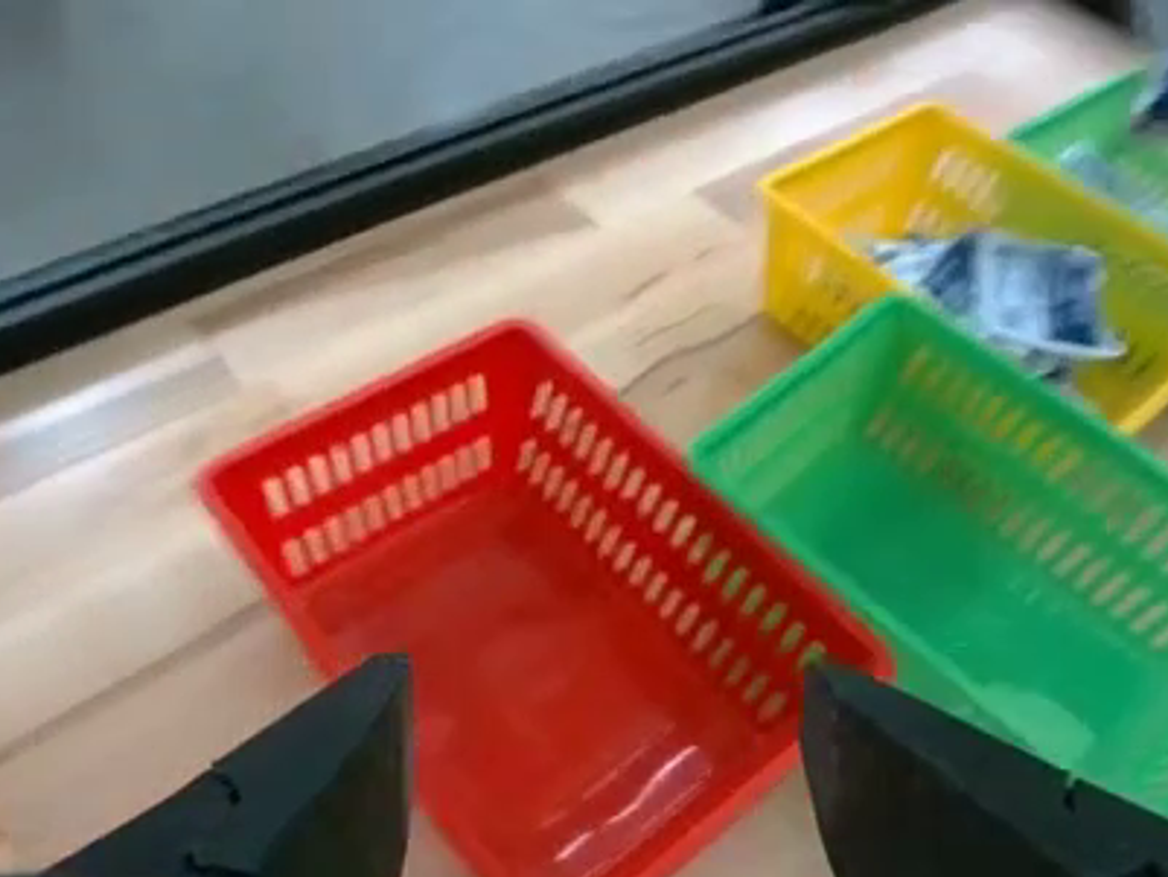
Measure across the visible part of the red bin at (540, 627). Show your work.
Physical size ≈ 16.1 cm
Edges: (351, 395), (729, 823)
Size in pixels = √((729 - 351)² + (823 - 395)²) = 571 px
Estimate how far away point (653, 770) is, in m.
0.29
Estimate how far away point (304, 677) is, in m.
0.31
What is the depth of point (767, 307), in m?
0.42
